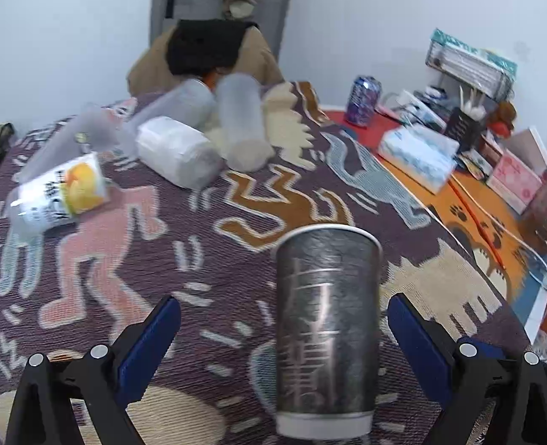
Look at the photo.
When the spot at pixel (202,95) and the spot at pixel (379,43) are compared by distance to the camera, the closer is the spot at pixel (202,95).
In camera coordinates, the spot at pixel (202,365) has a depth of 0.173 meters.
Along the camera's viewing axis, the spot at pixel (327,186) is 0.354 meters out.
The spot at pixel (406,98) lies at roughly 0.659 meters from the camera.
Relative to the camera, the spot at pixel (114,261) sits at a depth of 0.221 meters.
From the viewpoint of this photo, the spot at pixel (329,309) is 0.143 meters away.
